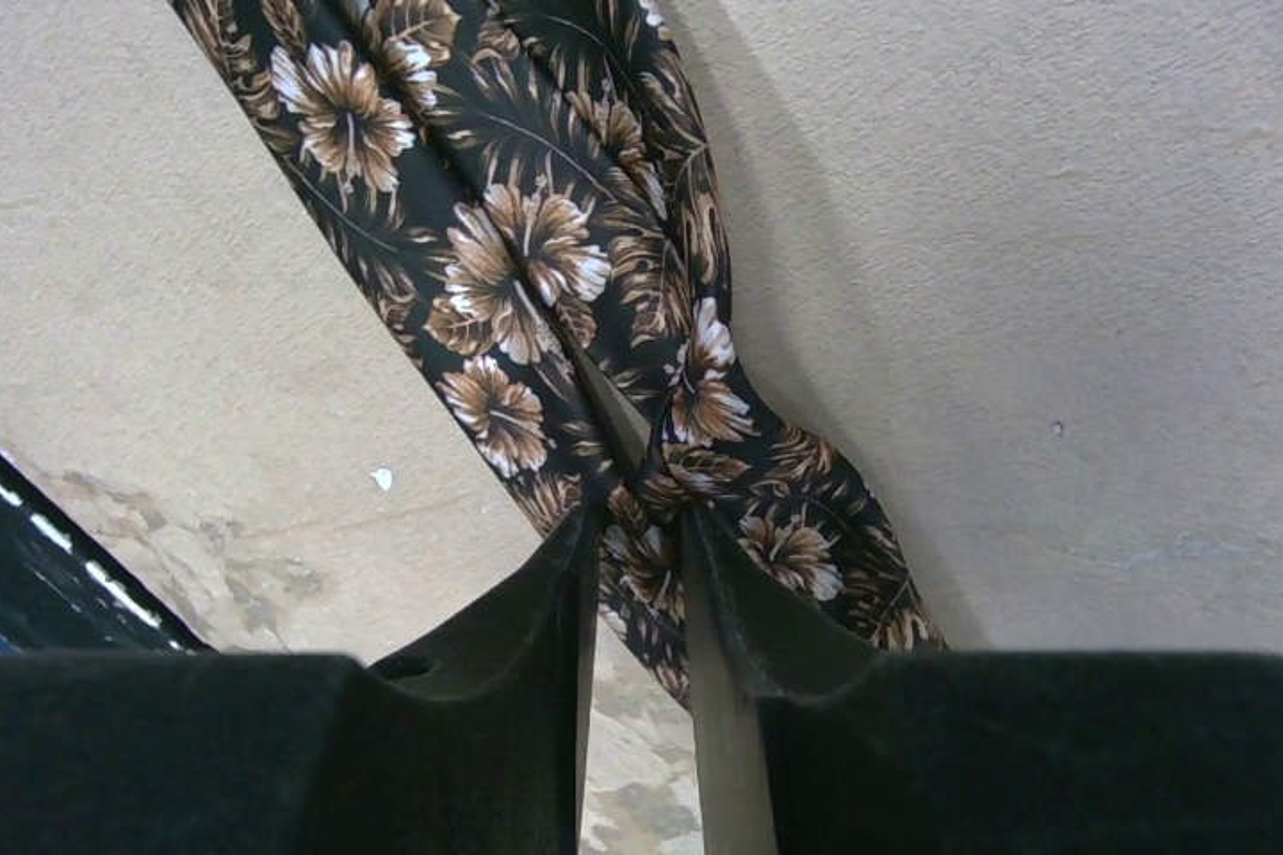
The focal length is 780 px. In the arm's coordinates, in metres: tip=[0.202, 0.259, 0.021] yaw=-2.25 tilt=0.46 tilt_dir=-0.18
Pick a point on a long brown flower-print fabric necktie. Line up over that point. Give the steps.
Long brown flower-print fabric necktie: pixel (483, 132)
Spot straight below the gripper: (639, 517)
Gap right in the image: about -0.026 m
Gap up in the image: about 0.069 m
Image right, in the arm's axes = (cos(yaw), sin(yaw)) = (cos(-2.25), sin(-2.25)) = (-0.628, -0.778)
Image up, in the arm's axes = (-sin(yaw), cos(yaw)) = (0.778, -0.628)
Move = gap right * image right + gap up * image up = -0.026 * (-0.628, -0.778) + 0.069 * (0.778, -0.628) = (0.070, -0.023) m
Goal = tip + move = (0.202, 0.259) + (0.070, -0.023) = (0.272, 0.236) m
Distance to move = sqrt(0.070^2 + (-0.023)^2) = 0.074 m
Already lined up (within 0.02 m)? 0.074 >= 0.02, so no
